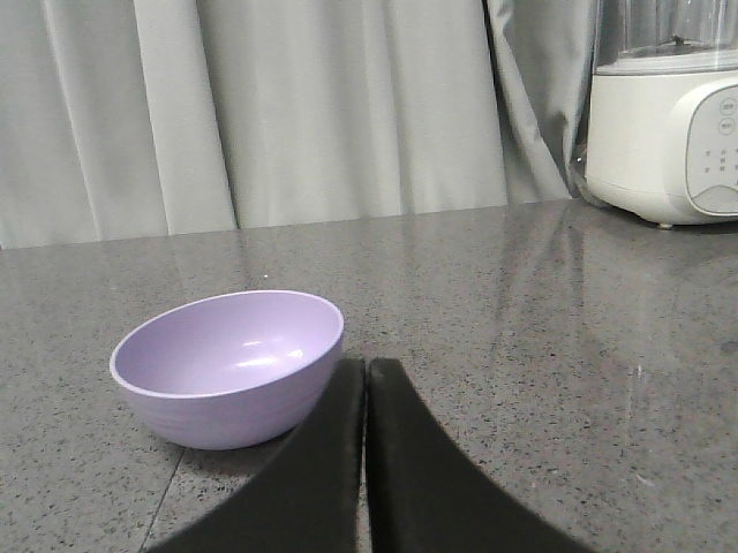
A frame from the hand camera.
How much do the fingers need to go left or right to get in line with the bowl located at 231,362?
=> In the left-right direction, the bowl located at 231,362 is displaced from the claw by 8.9 centimeters left.
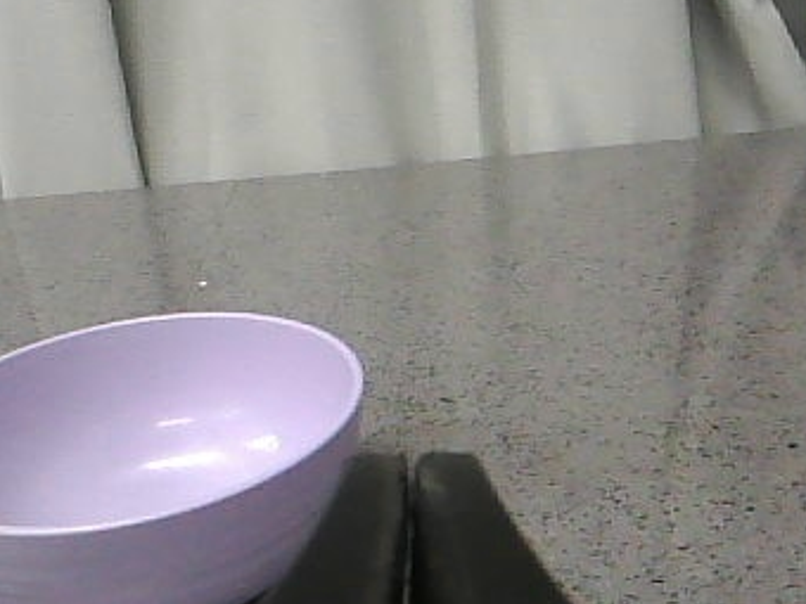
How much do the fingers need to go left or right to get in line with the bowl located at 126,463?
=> In the left-right direction, the bowl located at 126,463 is displaced from the claw by 9.0 centimeters left.
